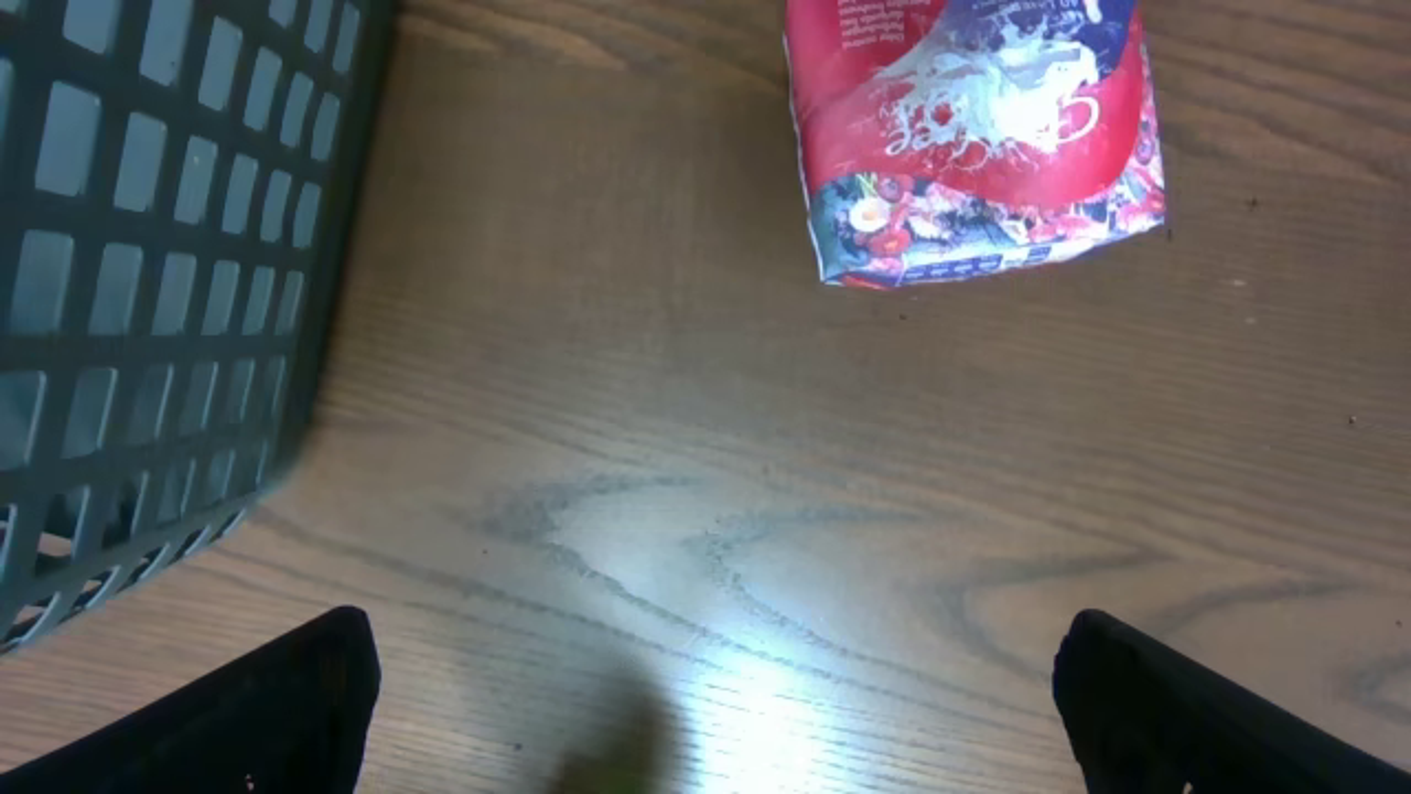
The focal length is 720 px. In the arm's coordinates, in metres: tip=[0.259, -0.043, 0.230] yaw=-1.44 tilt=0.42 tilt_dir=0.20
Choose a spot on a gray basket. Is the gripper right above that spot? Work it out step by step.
Gray basket: pixel (188, 102)
Spot straight below the gripper: (724, 451)
Gap right in the image ≈ -0.158 m
Gap up in the image ≈ 0.116 m
Image right, in the arm's axes = (cos(yaw), sin(yaw)) = (cos(-1.44), sin(-1.44)) = (0.130, -0.991)
Image up, in the arm's axes = (-sin(yaw), cos(yaw)) = (0.991, 0.130)
Move = gap right × image right + gap up × image up = -0.158 × (0.130, -0.991) + 0.116 × (0.991, 0.130) = (0.094, 0.172) m
Goal = tip + move = (0.259, -0.043) + (0.094, 0.172) = (0.353, 0.129) m
Distance to move = √(0.094² + 0.172²) = 0.196 m
Lined up (within 0.02 m)? 0.196 ≥ 0.02, so no
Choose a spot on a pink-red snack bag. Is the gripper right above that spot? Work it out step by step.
Pink-red snack bag: pixel (977, 106)
Spot straight below the gripper: (724, 451)
Gap right in the image ≈ 0.093 m
Gap up in the image ≈ 0.136 m
Image right, in the arm's axes = (cos(yaw), sin(yaw)) = (cos(-1.44), sin(-1.44)) = (0.130, -0.991)
Image up, in the arm's axes = (-sin(yaw), cos(yaw)) = (0.991, 0.130)
Move = gap right × image right + gap up × image up = 0.093 × (0.130, -0.991) + 0.136 × (0.991, 0.130) = (0.147, -0.074) m
Goal = tip + move = (0.259, -0.043) + (0.147, -0.074) = (0.406, -0.117) m
Distance to move = √(0.147² + (-0.074)²) = 0.165 m
Lined up (within 0.02 m)? 0.165 ≥ 0.02, so no
